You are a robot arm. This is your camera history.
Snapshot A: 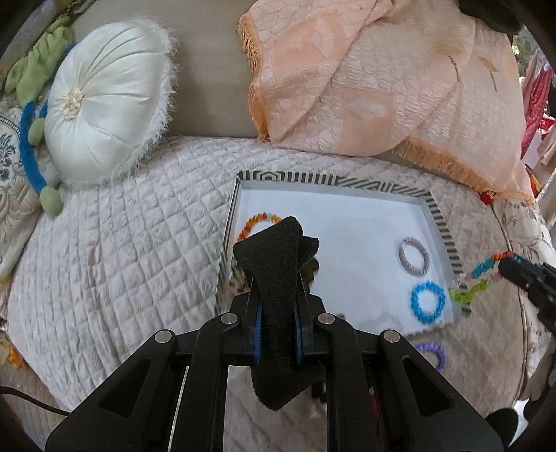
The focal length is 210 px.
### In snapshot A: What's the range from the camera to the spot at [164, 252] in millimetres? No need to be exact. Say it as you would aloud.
two hundred sixty-three millimetres

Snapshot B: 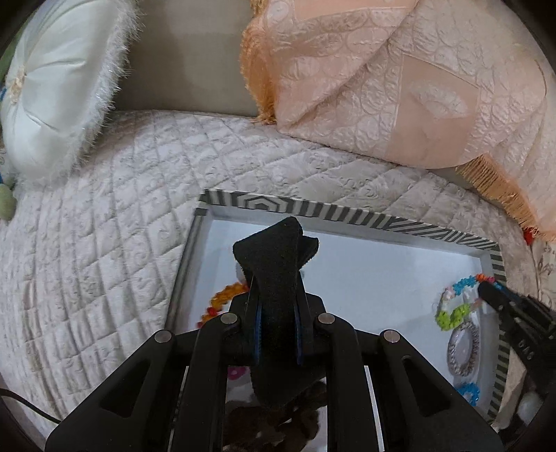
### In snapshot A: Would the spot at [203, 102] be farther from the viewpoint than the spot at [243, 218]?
yes

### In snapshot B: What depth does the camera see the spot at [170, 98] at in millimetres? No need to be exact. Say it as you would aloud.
two hundred seventy millimetres

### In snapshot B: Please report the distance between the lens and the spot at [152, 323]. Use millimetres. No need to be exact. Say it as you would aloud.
one hundred thirty-six millimetres

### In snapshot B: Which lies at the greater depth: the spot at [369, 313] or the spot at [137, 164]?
the spot at [137, 164]

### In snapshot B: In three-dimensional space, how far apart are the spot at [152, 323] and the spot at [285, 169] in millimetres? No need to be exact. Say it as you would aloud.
one hundred eighty-eight millimetres

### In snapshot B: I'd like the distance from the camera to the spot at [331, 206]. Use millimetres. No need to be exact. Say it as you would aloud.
one hundred forty-nine millimetres

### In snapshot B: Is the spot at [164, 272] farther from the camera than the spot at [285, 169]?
no

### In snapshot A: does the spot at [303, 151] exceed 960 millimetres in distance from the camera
no

